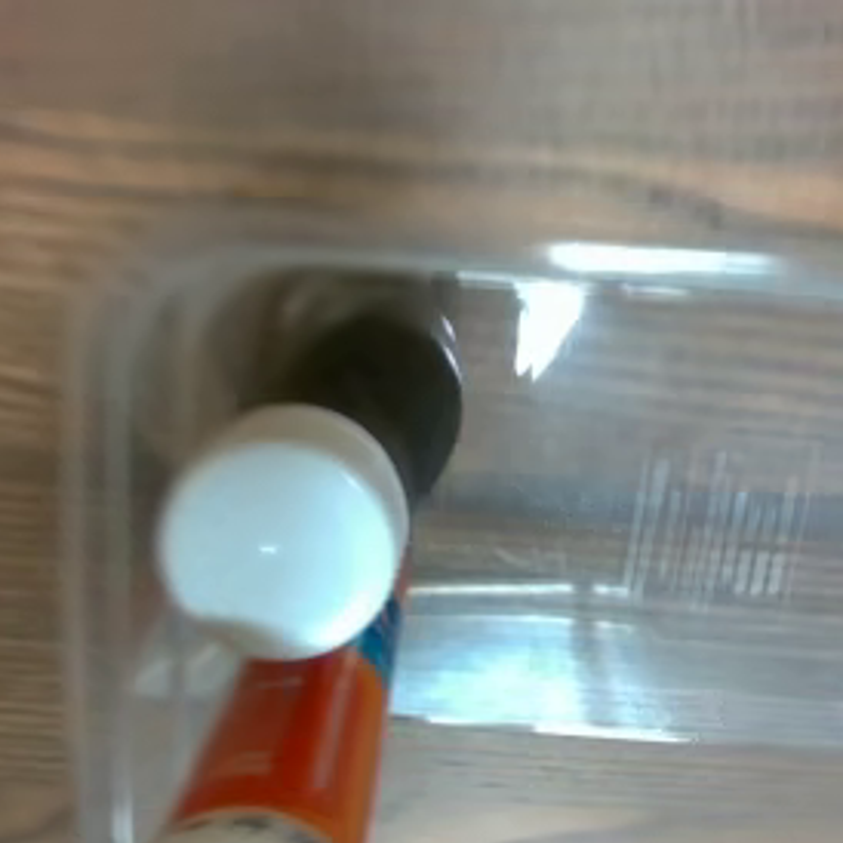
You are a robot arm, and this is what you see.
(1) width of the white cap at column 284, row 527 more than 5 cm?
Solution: no
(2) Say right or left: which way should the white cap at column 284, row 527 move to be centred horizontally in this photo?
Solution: right
